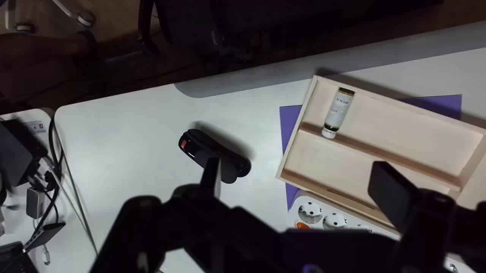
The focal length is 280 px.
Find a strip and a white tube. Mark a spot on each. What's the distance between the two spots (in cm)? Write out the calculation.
Strip: pixel (294, 219), depth ≈ 47.7 cm
White tube: pixel (339, 108), depth ≈ 39.4 cm
Gap in the image plane ≈ 18.8 cm
Depth gap = 47.7 − 39.4 = 8.3 cm
Distance = √(gap in the image plane² + depth gap²) = √(18.8² + 8.3²) = 20.6 cm
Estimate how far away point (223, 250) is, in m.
0.10
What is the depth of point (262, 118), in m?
0.47
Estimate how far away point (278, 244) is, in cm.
8.0
